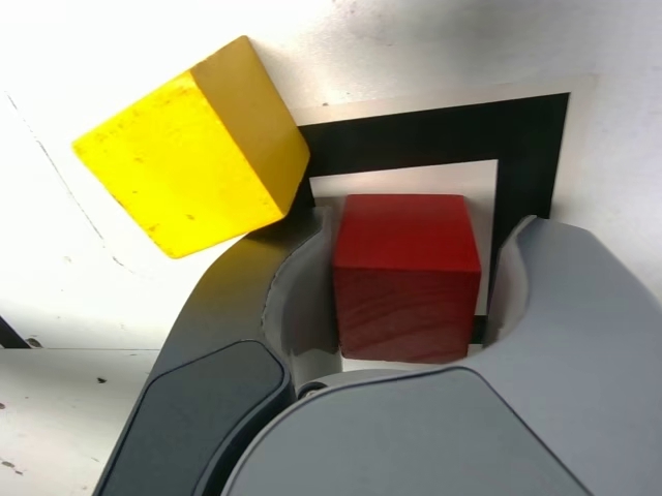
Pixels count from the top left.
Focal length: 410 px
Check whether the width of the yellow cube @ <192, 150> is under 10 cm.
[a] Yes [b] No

a

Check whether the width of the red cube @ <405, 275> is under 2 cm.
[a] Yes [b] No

b

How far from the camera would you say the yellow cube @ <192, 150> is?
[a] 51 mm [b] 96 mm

b

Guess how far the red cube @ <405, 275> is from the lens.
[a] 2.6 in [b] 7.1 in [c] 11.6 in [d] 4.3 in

d

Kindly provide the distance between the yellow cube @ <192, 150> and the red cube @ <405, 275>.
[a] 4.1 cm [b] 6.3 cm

b

